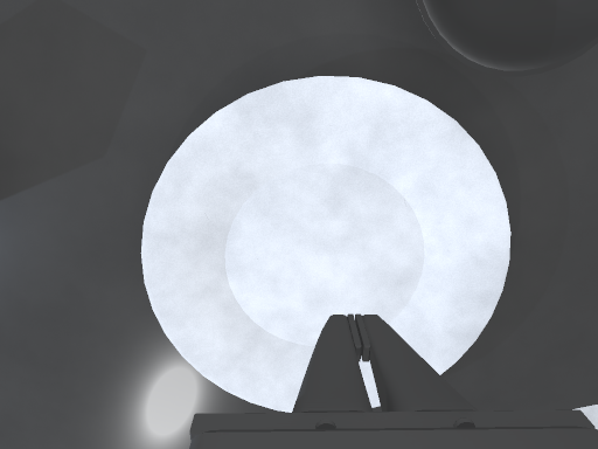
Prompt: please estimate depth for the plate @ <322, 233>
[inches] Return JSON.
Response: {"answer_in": 10.3}

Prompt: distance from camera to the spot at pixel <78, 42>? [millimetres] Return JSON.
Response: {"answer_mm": 224}

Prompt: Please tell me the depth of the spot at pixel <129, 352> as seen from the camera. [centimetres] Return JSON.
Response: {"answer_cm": 29.6}

